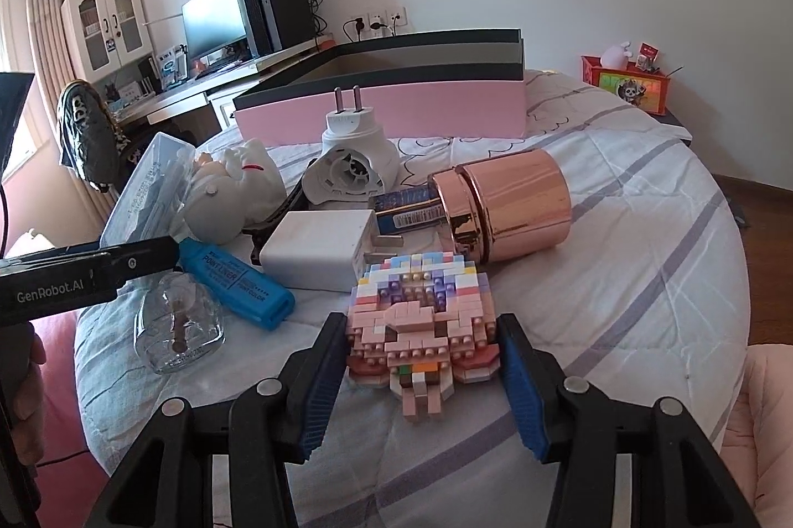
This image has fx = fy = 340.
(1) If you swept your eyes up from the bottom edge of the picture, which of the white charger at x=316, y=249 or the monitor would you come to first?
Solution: The white charger
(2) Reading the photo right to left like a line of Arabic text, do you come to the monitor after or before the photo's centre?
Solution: After
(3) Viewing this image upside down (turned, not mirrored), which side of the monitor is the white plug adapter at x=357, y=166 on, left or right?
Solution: Left
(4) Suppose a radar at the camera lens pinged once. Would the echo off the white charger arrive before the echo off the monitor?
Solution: Yes
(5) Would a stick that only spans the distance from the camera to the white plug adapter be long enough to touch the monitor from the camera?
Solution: No
